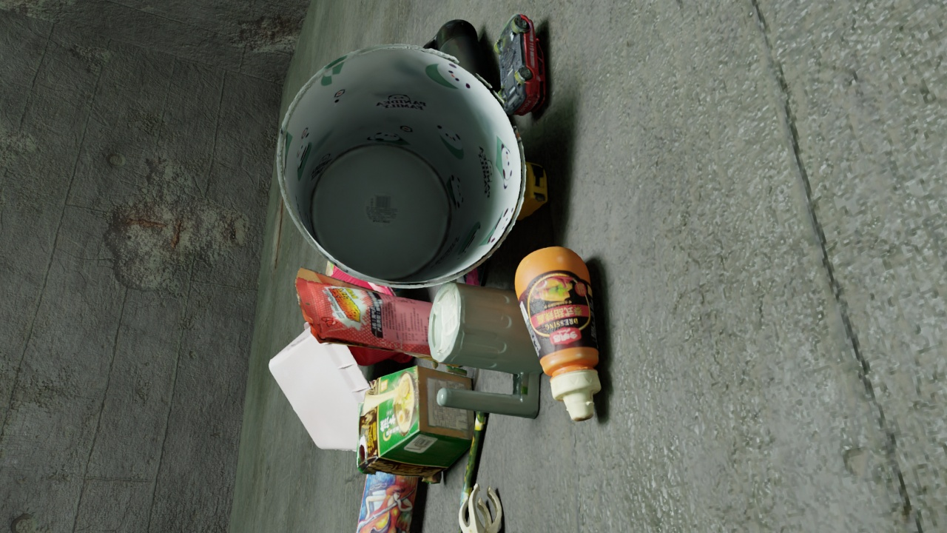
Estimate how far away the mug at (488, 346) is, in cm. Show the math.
Edge pixels: (485, 287), (485, 412)
Actual span: about 12.2 cm
Span in pixels = 412 - 287 = 125 px
Focal length: about 680 px
Distance from the camera = focal length * actual span / span in pixels = 680 * 12.2 / 125 = 66.4 cm
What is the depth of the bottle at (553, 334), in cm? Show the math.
Edge pixels: (538, 249), (592, 416)
Actual span: about 15.1 cm
Span in pixels = sqrt((592 - 538)^2 + (416 - 249)^2) = 176 px
Distance from the camera = focal length * actual span / span in pixels = 680 * 15.1 / 176 = 58.3 cm
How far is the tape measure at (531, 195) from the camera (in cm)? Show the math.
Edge pixels: (530, 162), (522, 220)
Actual span: about 6.2 cm
Span in pixels = sqrt((530 - 522)^2 + (220 - 162)^2) = 59 px
Distance from the camera = focal length * actual span / span in pixels = 680 * 6.2 / 59 = 71.5 cm
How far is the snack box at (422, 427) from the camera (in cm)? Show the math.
Edge pixels: (358, 421), (473, 420)
Actual span: about 13.4 cm
Span in pixels = sqrt((473 - 358)^2 + (421 - 420)^2) = 115 px
Distance from the camera = focal length * actual span / span in pixels = 680 * 13.4 / 115 = 79.2 cm
